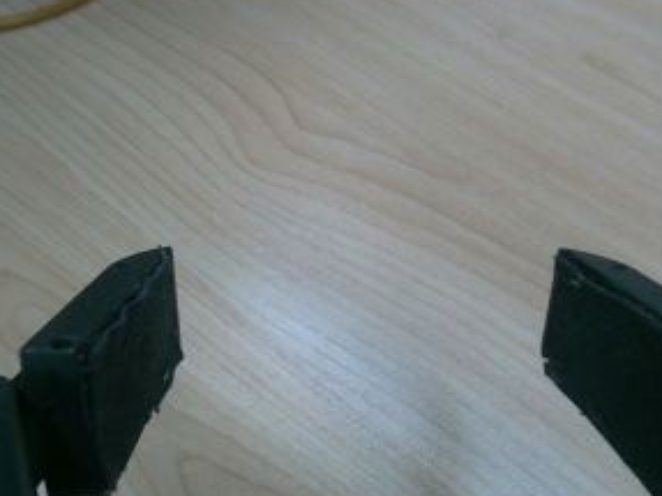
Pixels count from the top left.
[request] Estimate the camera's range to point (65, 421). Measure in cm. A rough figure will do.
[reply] 6 cm.
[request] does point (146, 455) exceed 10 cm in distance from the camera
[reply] Yep.
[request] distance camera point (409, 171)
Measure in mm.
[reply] 187 mm.
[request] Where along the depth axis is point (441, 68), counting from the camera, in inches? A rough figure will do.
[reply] 8 in.
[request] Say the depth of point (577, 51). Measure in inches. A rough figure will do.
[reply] 8 in.
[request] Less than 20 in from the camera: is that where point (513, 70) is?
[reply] Yep.
